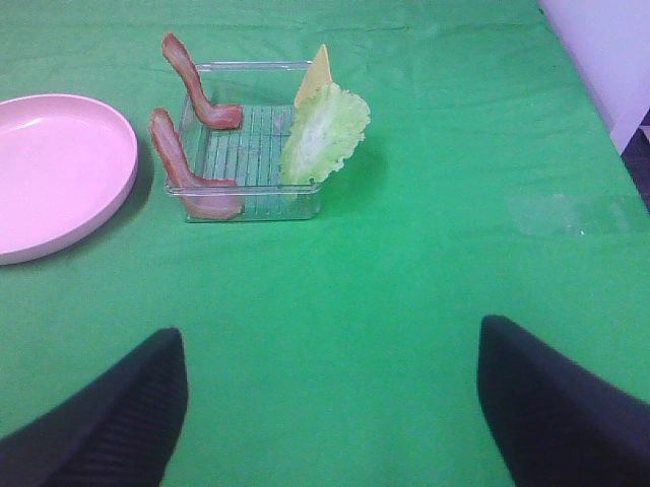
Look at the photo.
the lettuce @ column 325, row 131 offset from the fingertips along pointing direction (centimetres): 34.6
